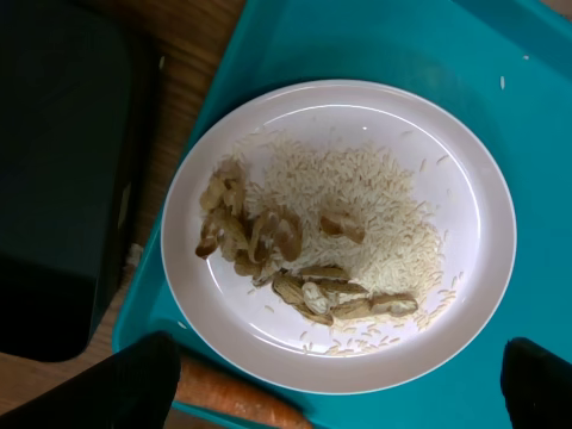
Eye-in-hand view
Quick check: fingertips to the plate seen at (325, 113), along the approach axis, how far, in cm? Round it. 12
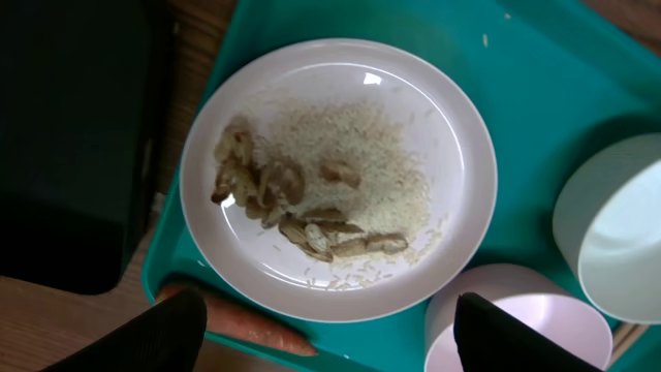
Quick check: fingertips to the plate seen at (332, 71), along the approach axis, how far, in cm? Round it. 12
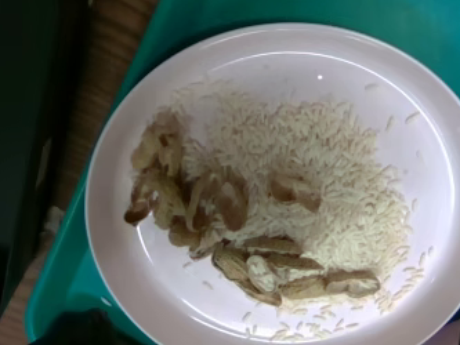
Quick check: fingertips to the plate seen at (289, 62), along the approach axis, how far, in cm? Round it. 12
